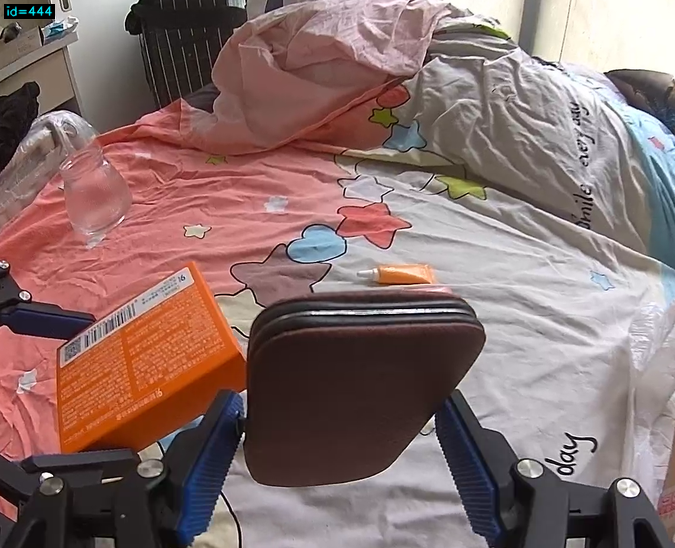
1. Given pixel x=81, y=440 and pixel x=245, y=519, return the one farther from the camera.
pixel x=245, y=519
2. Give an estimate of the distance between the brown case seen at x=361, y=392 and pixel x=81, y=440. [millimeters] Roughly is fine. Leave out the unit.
121
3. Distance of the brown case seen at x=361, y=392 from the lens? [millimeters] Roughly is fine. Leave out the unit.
92
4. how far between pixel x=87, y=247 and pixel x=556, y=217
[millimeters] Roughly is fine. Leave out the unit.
595
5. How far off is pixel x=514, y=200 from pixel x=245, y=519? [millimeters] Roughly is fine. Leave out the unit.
442
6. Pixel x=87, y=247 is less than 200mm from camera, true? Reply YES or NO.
NO.
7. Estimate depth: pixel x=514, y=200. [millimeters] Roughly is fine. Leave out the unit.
415
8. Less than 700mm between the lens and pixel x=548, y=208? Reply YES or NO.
YES.
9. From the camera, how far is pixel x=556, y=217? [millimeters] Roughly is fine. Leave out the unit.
391
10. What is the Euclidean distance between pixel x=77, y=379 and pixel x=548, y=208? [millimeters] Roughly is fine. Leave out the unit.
496
